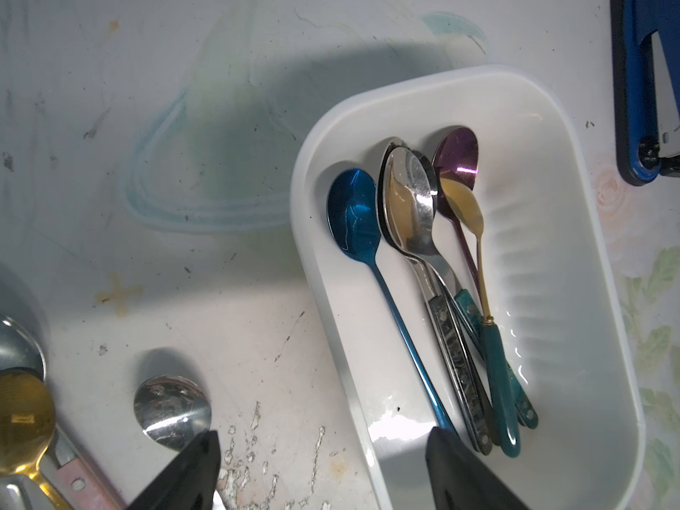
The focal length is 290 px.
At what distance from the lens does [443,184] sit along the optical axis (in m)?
0.19

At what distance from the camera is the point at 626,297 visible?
260 mm

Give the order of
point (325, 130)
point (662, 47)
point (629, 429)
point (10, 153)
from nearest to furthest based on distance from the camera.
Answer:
point (325, 130), point (10, 153), point (629, 429), point (662, 47)

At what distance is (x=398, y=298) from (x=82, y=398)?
0.20 m

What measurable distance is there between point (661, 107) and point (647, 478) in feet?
0.98

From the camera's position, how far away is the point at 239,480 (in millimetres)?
169

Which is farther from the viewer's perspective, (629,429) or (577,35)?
(577,35)

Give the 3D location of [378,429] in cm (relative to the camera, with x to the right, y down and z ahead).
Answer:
(2.6, 11.1, 19.3)

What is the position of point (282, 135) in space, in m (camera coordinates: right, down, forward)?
(-0.037, -0.070, 0.182)

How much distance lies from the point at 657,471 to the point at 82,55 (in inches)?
20.88

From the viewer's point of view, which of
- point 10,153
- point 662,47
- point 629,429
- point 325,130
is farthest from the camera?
point 662,47

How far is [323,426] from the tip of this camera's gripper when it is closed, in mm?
105

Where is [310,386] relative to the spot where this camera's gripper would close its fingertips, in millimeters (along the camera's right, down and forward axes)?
(-14, 26, 90)

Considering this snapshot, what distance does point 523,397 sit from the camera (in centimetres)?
20.8

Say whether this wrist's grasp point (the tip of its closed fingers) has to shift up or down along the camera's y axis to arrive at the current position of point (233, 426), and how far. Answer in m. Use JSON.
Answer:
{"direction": "down", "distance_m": 0.045}

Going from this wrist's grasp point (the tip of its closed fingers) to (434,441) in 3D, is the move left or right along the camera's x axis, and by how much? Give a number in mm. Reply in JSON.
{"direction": "right", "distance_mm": 36}

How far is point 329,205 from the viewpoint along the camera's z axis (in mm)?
173

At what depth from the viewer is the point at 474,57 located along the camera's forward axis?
0.22m

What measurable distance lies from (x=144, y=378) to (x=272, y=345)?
7.4cm

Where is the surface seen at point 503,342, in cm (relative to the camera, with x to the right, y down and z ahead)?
(12.4, 6.3, 22.3)

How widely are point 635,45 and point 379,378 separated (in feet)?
1.07

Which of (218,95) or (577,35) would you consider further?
(577,35)

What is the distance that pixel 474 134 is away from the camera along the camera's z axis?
19.0 cm

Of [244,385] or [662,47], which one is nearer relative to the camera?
[244,385]

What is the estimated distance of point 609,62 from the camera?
26.1cm

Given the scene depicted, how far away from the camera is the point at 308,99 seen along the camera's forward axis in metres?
0.19

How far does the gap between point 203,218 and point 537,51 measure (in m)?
0.28
